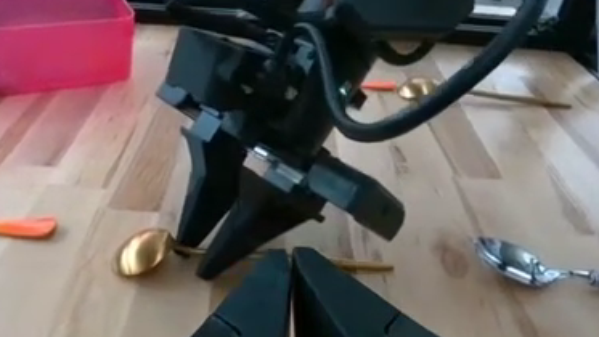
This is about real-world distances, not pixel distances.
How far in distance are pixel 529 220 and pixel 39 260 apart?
339mm

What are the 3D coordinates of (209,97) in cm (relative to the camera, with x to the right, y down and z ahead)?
(-4.6, -3.6, 26.0)

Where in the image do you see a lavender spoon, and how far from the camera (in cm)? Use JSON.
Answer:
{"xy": [598, 276], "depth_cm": 34.0}

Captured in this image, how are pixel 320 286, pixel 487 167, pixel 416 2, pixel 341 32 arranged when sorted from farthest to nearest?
pixel 487 167 → pixel 341 32 → pixel 416 2 → pixel 320 286

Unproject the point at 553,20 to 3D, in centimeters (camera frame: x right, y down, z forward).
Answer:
(32.1, -18.9, 70.2)

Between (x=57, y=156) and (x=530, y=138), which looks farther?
(x=530, y=138)

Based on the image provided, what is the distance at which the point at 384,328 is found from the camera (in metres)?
0.07

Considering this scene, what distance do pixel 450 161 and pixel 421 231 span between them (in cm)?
10.5

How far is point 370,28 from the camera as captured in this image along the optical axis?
0.23 metres

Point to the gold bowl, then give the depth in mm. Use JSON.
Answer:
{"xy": [143, 251], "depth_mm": 315}

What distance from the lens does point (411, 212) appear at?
389mm

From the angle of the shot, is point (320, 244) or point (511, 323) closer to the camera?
point (511, 323)

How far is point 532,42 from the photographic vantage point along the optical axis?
703 mm

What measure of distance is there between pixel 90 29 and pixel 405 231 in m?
0.33

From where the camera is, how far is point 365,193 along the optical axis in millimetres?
255

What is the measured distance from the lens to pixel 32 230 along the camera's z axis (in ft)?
1.06

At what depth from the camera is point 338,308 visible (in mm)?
77

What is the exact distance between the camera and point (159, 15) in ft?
2.19

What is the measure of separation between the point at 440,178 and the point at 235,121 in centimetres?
20.1
